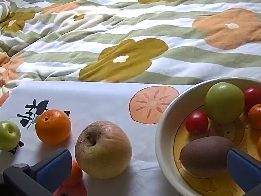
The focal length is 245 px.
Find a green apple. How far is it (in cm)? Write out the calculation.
Position in the image: (224, 102)
Edges: (224, 82), (224, 124)
Size in pixels = 124 - 82 = 42 px
True size ≈ 5.6 cm
Depth = focal length * true size / size in pixels = 245 * 5.6 / 42 = 32.7 cm
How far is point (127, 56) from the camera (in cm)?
80.7
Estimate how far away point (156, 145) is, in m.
0.29
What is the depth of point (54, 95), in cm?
45.8
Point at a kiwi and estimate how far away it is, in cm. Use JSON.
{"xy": [204, 155], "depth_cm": 26.1}
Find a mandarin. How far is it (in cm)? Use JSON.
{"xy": [260, 116], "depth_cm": 28.9}
